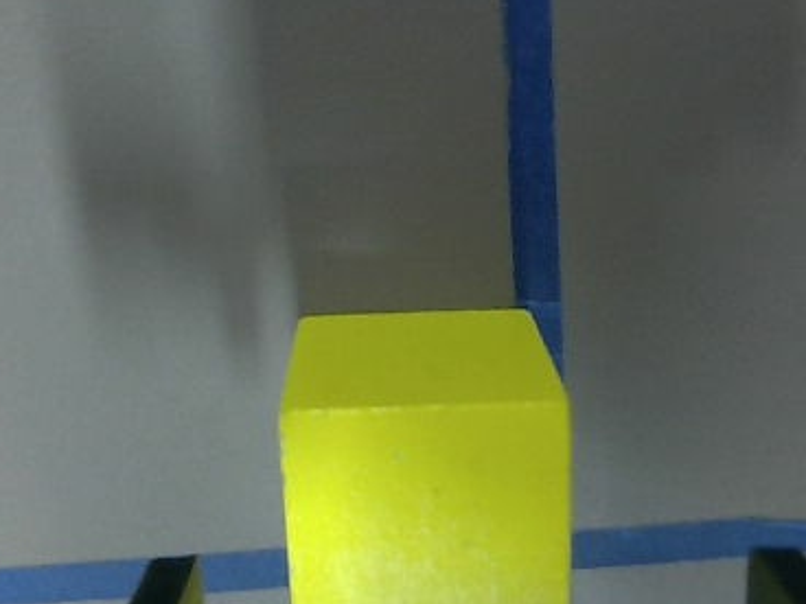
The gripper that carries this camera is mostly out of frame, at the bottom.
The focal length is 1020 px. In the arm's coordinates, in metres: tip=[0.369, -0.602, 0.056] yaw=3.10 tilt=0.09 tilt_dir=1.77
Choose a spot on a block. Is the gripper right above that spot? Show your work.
Block: at (432, 513)
Going straight down, the gripper lands at: (461, 533)
Gap right in the image ≈ -0.005 m
Gap up in the image ≈ 0.005 m
Image right, in the arm's axes = (cos(yaw), sin(yaw)) = (cos(3.10), sin(3.10)) = (-0.999, 0.042)
Image up, in the arm's axes = (-sin(yaw), cos(yaw)) = (-0.042, -0.999)
Move = gap right × image right + gap up × image up = -0.005 × (-0.999, 0.042) + 0.005 × (-0.042, -0.999) = (0.005, -0.005) m
New position = tip + move = (0.369, -0.602) + (0.005, -0.005) = (0.374, -0.607) m
Distance to move = √(0.005² + (-0.005)²) = 0.007 m
Lined up (within 0.02 m)? 0.007 < 0.02, so yes
